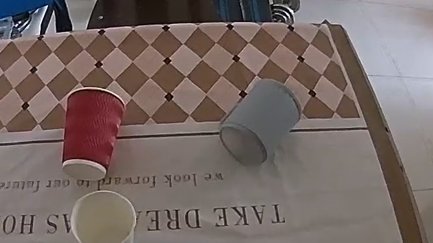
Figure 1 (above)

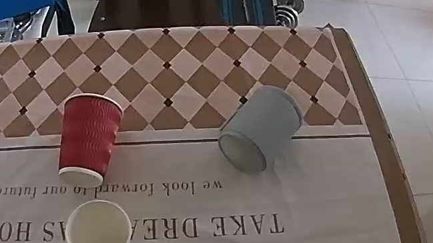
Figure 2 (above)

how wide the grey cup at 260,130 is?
I'd put it at 0.082m.
